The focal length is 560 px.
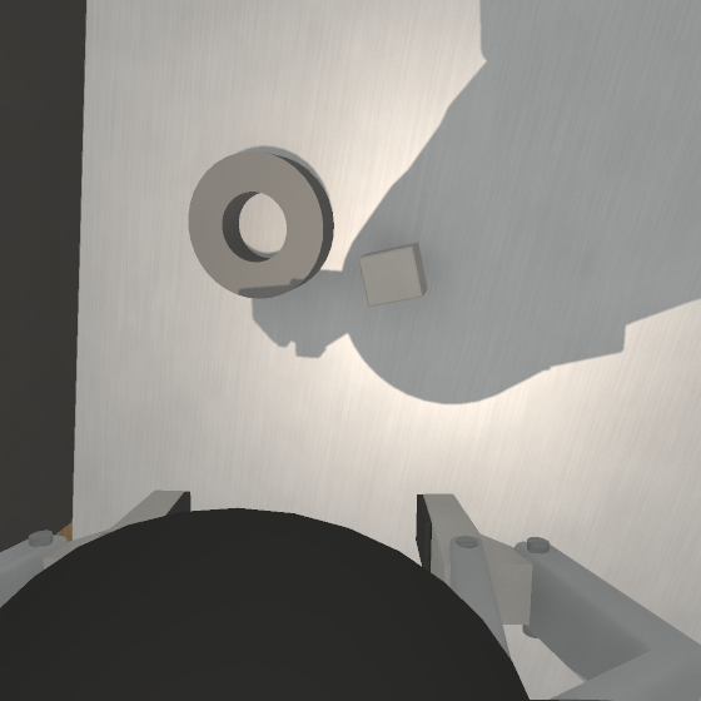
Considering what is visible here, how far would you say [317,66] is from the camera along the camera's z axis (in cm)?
25.2

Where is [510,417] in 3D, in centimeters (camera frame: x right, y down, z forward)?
(7.8, 3.3, 27.3)

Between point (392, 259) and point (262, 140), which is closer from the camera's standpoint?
point (392, 259)

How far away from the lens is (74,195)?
766mm

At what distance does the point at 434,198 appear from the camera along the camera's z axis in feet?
0.84

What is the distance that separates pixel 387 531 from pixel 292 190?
0.18 m

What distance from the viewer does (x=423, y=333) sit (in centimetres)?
27.2

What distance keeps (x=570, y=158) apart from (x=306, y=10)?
5.22 inches

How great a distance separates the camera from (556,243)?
9.77 inches

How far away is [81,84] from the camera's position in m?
0.73

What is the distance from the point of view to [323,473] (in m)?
0.30

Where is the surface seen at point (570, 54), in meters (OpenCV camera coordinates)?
(0.090, -0.121, 0.228)

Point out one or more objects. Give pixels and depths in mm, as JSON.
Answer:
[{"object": "block", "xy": [393, 274], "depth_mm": 244}]

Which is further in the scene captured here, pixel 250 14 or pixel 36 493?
pixel 36 493

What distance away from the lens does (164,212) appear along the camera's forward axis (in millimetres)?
287

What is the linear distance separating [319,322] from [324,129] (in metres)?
0.09

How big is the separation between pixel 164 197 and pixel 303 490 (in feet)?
0.56

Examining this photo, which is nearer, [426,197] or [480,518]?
[426,197]
